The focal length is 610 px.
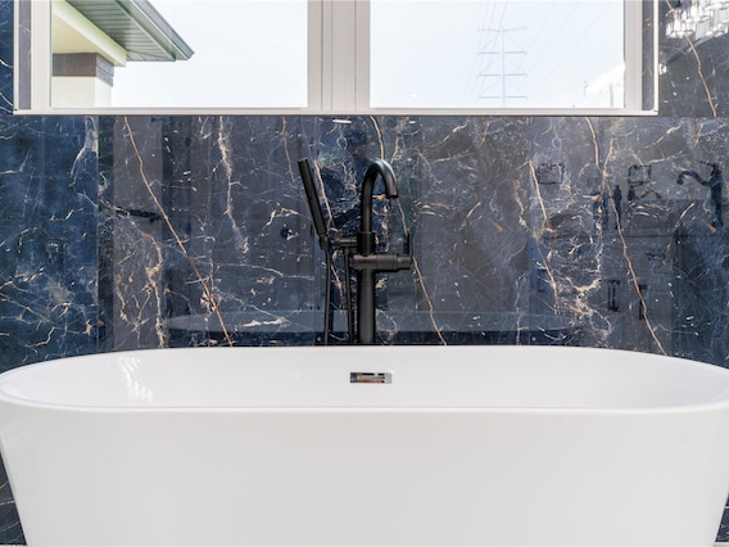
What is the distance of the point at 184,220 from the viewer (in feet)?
6.04

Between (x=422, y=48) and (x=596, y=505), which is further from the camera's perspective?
(x=422, y=48)

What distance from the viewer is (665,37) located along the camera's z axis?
1.86 metres

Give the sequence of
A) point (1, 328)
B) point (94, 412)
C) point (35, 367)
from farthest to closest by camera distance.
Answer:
point (1, 328) > point (35, 367) > point (94, 412)

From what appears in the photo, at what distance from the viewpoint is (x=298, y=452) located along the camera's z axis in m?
1.01

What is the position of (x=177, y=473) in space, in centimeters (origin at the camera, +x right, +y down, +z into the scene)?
(-31, 33, 102)

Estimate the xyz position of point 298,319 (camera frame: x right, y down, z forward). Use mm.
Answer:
(-198, 137, 1841)

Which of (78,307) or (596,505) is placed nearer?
(596,505)

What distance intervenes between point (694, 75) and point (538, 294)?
82 centimetres

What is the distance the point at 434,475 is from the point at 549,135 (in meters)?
1.19

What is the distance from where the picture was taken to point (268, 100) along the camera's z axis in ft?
6.43

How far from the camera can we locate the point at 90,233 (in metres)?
1.83

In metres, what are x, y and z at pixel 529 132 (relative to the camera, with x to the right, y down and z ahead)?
(0.49, -0.42, 1.83)

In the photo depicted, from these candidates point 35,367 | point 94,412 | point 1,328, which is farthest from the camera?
point 1,328

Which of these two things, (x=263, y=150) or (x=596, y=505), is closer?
(x=596, y=505)

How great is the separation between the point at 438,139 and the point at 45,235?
1204 mm

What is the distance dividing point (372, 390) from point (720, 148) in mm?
1266

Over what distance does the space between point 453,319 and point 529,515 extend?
855mm

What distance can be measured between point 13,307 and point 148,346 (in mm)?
411

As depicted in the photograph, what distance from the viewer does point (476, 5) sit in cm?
197

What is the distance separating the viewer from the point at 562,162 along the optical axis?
1.82m

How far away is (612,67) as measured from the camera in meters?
1.95

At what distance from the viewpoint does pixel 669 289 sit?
1820mm
